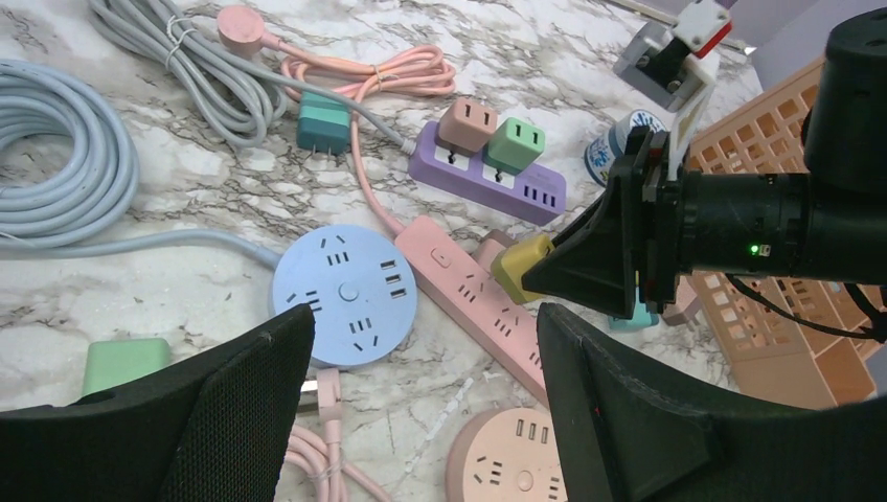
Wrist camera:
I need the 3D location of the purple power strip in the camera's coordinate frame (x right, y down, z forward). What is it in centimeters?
(7.8, -5.9, 44.0)

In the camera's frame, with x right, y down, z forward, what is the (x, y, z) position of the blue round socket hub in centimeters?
(-7.8, 1.2, 33.9)

